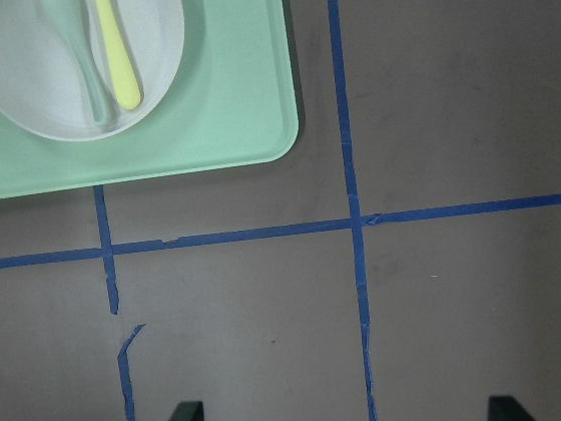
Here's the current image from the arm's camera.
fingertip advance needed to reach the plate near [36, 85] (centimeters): 29
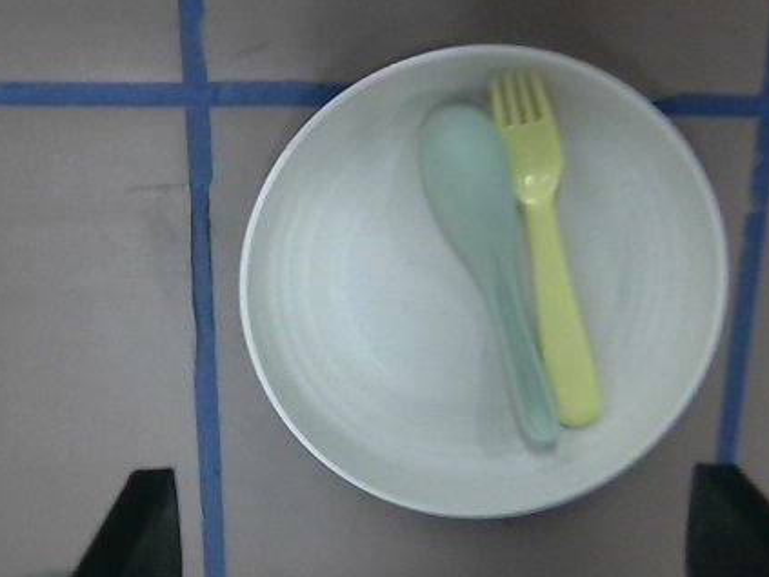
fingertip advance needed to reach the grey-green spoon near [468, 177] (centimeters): 20
